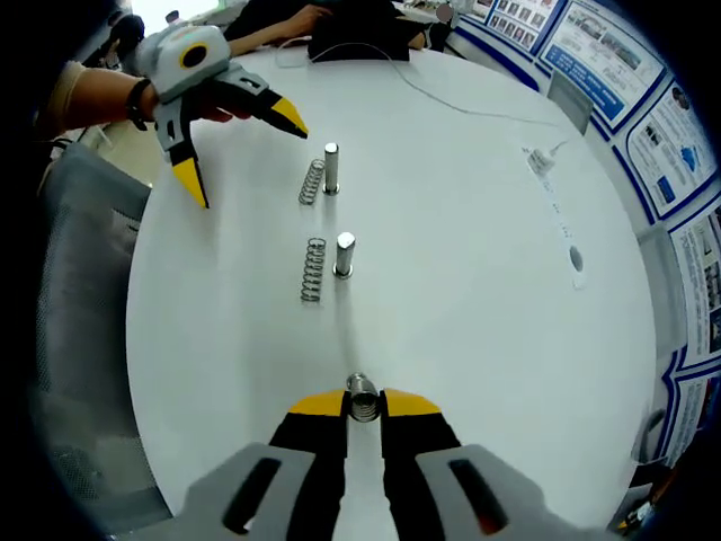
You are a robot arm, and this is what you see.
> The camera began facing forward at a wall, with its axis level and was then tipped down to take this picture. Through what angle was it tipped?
70°
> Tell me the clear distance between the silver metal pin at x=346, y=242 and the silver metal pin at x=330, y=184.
7 cm
